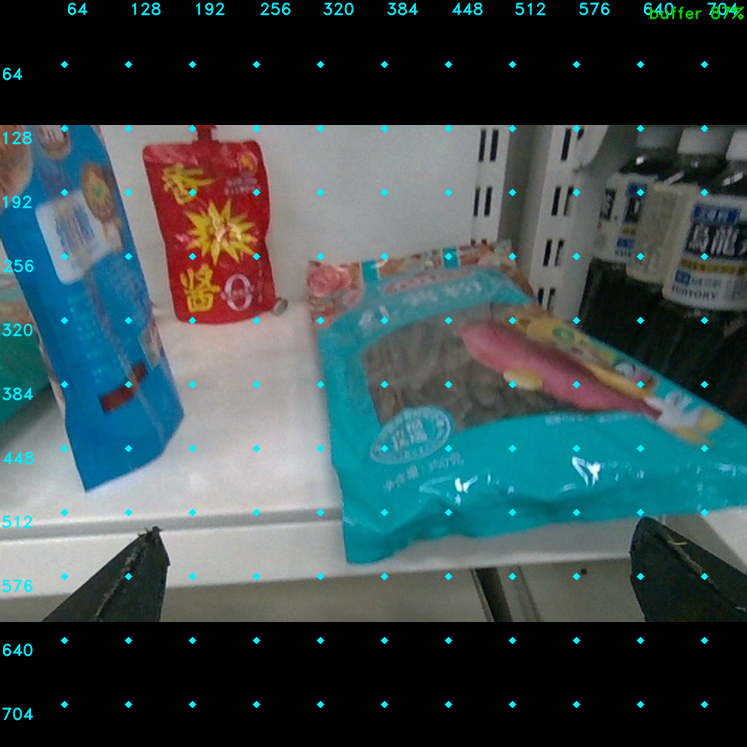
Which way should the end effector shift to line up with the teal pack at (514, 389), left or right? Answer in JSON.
{"answer": "right"}
